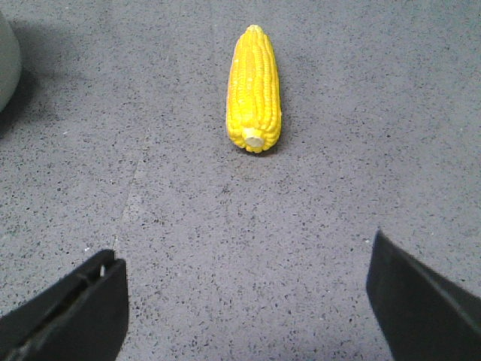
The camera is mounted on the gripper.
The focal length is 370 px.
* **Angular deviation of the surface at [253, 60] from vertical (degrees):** 85
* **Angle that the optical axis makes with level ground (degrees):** 54
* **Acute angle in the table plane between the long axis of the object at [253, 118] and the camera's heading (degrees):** 1
